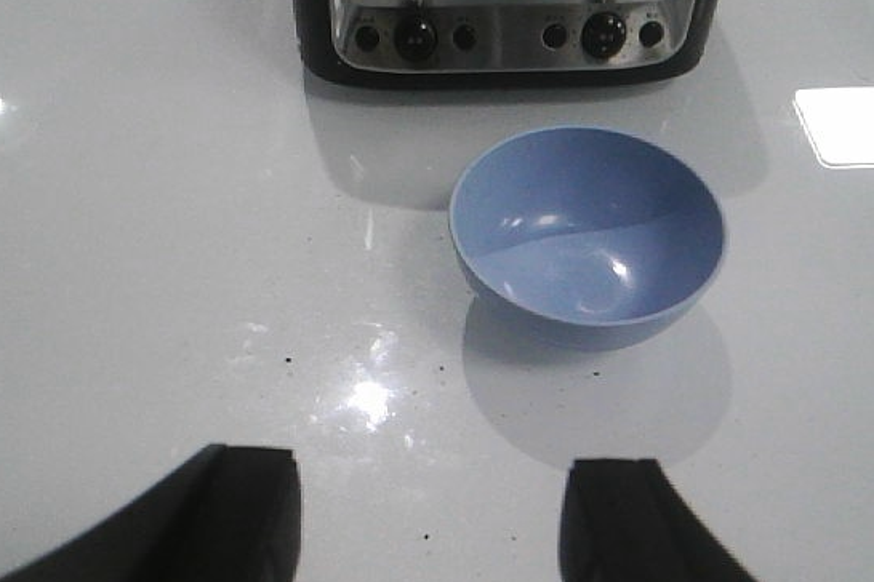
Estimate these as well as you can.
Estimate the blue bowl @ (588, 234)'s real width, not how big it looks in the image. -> About 13 centimetres.
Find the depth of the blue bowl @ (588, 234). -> About 44 centimetres.
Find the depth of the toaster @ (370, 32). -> About 48 centimetres.
